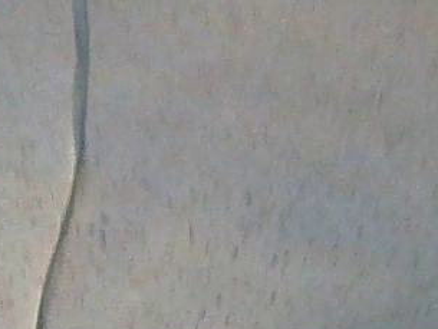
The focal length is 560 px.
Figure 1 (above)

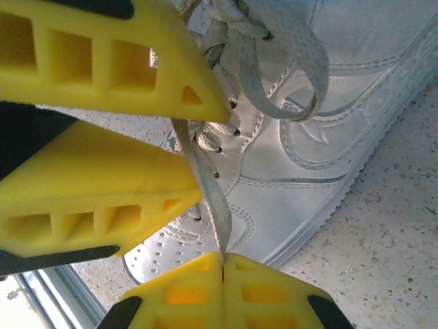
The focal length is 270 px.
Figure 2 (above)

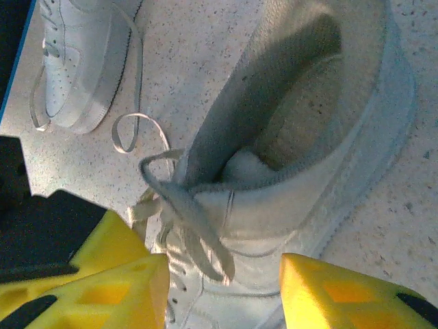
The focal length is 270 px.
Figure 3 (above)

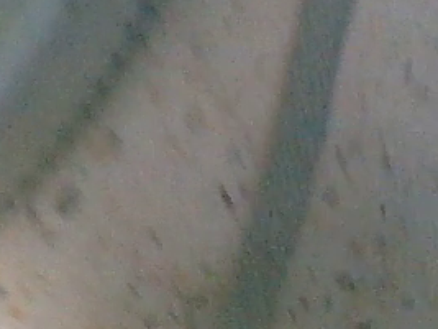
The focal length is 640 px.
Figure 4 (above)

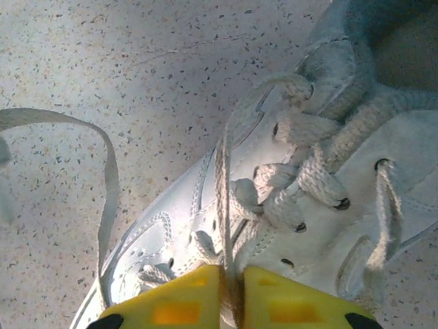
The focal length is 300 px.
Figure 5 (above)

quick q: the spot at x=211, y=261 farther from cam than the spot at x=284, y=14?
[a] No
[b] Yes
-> a
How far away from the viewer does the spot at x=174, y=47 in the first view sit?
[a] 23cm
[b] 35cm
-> b
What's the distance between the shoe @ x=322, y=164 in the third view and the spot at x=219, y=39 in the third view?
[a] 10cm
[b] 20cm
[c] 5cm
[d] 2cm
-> b
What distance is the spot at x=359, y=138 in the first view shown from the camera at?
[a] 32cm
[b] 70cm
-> a
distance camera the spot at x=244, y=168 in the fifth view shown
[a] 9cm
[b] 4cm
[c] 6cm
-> a
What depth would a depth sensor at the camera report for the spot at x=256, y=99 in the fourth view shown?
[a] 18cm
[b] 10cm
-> b
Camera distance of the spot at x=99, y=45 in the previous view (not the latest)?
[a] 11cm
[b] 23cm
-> a
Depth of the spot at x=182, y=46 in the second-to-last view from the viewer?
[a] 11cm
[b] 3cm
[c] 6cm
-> a
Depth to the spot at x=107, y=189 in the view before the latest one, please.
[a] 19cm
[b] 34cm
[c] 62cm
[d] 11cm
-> d
